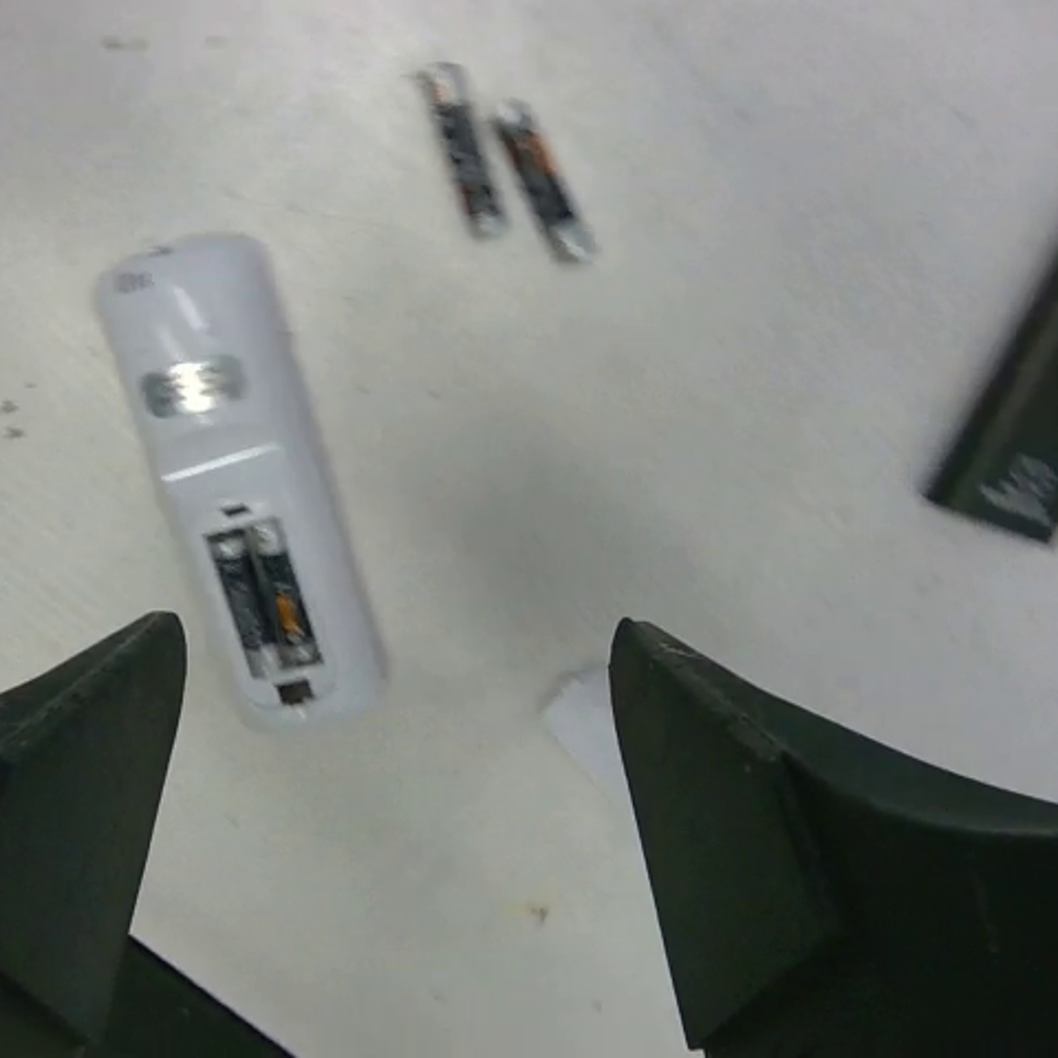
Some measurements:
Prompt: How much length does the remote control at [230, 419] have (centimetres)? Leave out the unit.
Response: 13.6

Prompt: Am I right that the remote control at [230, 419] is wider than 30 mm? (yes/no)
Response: yes

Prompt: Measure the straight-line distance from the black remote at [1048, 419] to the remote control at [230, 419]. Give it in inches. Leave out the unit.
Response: 8.7

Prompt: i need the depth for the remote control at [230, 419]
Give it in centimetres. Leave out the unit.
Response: 22.6

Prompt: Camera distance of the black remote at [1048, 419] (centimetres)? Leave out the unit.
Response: 23.5

